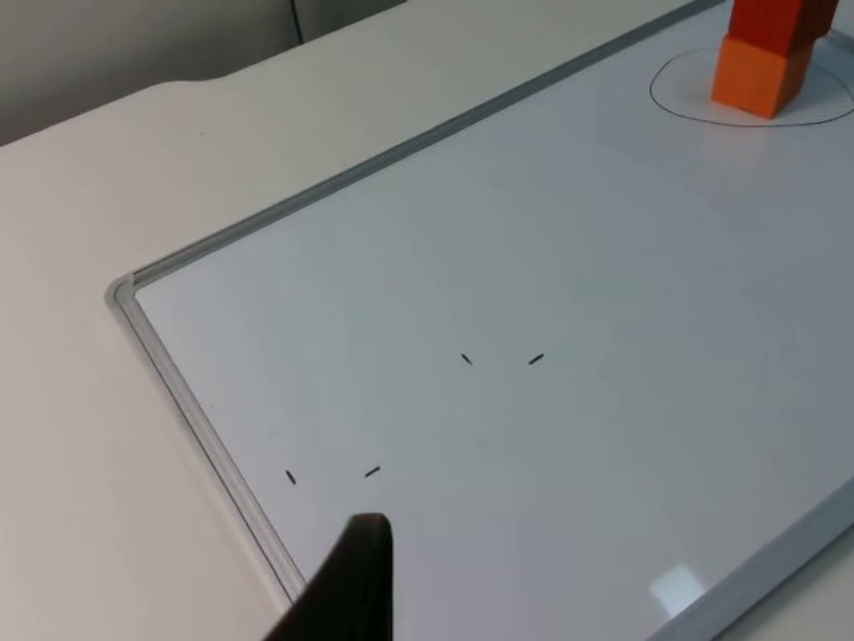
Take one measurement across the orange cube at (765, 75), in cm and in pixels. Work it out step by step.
True size ≈ 6.3 cm
Edges: (718, 66), (802, 83)
Size in pixels = √((802 − 718)² + (83 − 66)²) = 86 px
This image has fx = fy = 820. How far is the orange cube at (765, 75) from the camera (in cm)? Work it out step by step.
Distance = focal length × true size / size in pixels = 820 × 6.3 / 86 = 60.1 cm
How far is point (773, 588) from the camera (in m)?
0.39
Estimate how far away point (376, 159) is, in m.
0.62
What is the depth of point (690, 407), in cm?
45.1
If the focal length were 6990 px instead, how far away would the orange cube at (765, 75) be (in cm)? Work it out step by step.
Distance = focal length × true size / size in pixels = 6990 × 6.3 / 86 = 512.1 cm
